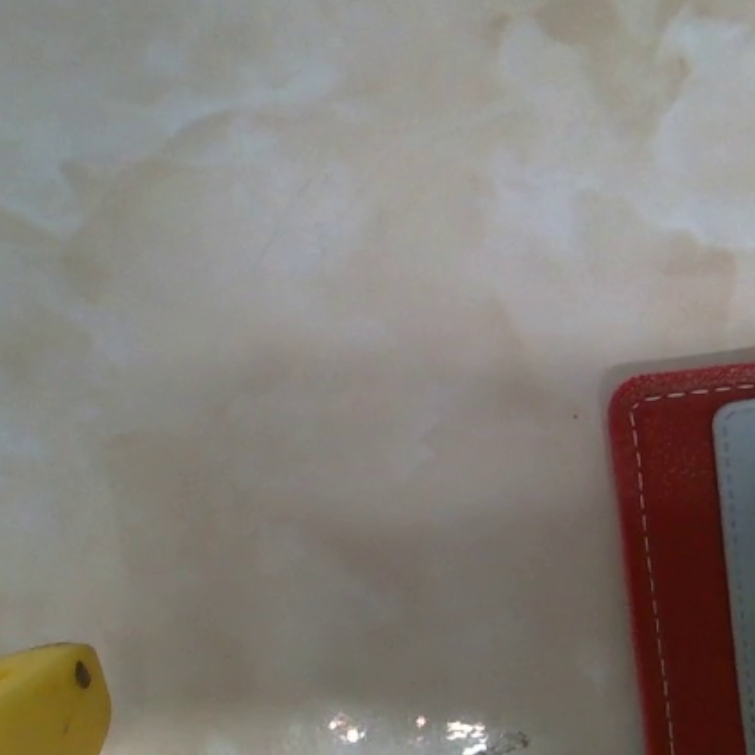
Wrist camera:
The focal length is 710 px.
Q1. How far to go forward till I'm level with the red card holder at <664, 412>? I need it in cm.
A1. Looks like 1.8 cm.

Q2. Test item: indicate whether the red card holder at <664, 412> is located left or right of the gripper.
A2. right

